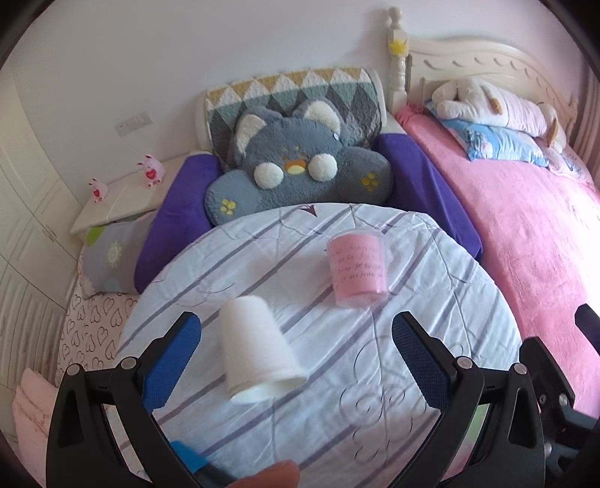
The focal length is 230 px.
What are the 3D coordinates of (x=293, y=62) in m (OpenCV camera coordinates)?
(-0.007, -0.792, 0.759)

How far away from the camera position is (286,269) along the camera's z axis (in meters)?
0.291

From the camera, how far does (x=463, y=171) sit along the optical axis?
1.901 ft

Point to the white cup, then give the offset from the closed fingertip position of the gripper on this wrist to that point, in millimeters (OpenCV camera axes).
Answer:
(258, 356), offset (-30, 54, 42)

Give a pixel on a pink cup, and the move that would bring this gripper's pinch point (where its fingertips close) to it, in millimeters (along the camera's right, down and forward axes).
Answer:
[356, 270], offset (60, -13, 87)

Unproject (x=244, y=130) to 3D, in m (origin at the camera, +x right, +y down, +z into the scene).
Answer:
(-0.179, -0.413, 0.732)

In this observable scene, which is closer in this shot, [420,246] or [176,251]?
[420,246]

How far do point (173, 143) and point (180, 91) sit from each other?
0.988ft

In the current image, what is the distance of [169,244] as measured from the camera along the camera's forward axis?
58.0cm

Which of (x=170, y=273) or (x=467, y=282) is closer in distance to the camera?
(x=467, y=282)

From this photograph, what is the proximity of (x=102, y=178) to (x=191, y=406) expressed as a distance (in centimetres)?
165.2

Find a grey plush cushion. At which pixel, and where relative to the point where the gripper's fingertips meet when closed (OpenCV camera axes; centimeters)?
(300, 172), offset (2.0, -28.2, 60.8)

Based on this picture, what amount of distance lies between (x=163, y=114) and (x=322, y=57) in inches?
32.02

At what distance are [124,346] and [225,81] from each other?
105.7 cm

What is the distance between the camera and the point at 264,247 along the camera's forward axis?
317 millimetres

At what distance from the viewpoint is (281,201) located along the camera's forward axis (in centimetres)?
80.0

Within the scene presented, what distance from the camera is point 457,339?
19.9cm

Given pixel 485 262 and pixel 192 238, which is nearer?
pixel 485 262

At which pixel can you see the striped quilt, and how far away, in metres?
(375, 375), 0.199 metres

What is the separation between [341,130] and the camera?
0.727 m

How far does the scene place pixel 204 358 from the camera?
233mm
